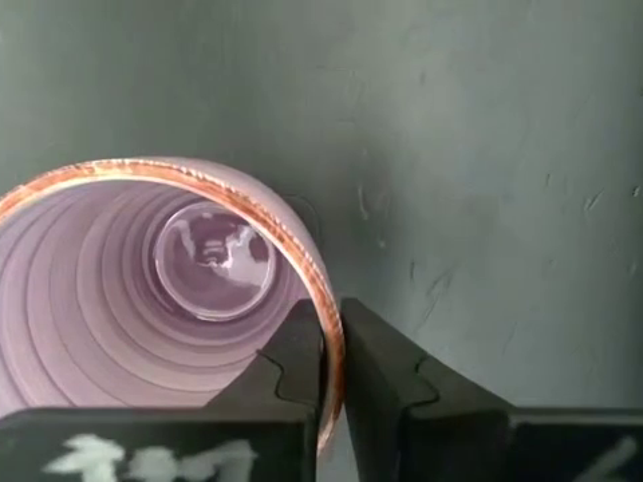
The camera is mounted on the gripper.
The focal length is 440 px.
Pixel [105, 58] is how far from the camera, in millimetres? 210 mm
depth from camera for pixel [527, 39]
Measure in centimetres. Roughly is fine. 19 cm
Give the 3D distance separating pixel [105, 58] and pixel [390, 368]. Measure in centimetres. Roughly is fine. 22 cm
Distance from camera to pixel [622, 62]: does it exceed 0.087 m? yes
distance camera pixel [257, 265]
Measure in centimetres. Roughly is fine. 15 cm
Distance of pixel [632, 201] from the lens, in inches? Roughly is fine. 8 in
